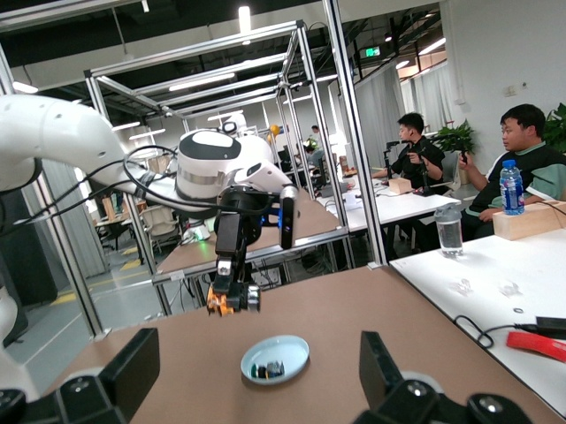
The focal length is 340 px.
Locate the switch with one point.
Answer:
(230, 301)

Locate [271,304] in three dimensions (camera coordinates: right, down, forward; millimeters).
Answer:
(-48, 334, 1256)

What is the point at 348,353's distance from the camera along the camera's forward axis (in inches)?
34.47

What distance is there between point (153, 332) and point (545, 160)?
251.5 cm

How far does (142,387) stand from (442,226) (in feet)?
4.35

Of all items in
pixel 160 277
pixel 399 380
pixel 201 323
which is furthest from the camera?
pixel 160 277

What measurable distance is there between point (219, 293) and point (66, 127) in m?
0.34

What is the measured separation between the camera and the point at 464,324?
88.2 centimetres

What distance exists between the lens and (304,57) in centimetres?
188.5

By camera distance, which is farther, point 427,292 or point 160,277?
point 160,277

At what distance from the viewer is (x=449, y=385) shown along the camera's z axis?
698 mm

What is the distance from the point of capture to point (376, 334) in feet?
0.45

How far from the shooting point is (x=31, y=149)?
0.52 meters

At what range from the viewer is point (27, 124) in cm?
50.5

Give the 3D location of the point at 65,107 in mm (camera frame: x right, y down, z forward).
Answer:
(-341, -165, 526)

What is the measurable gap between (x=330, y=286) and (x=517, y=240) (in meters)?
0.75

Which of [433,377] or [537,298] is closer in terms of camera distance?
[433,377]

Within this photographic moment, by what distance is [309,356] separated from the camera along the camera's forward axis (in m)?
0.90
